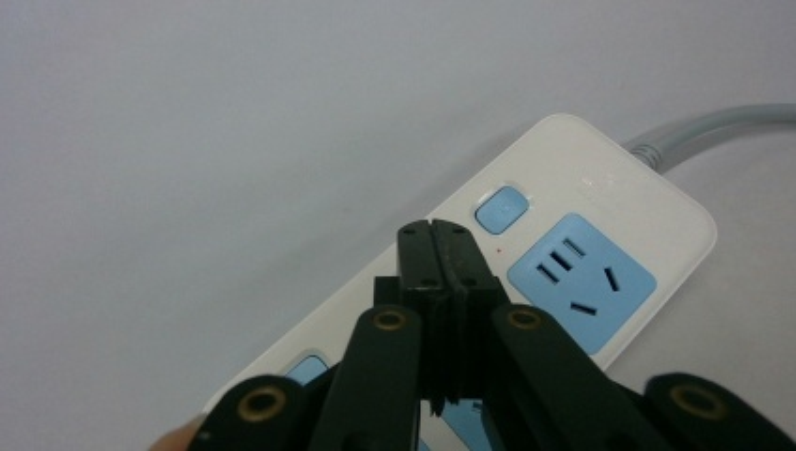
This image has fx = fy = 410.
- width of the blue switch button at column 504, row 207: 1.1 cm
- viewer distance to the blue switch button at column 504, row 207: 13.9 cm
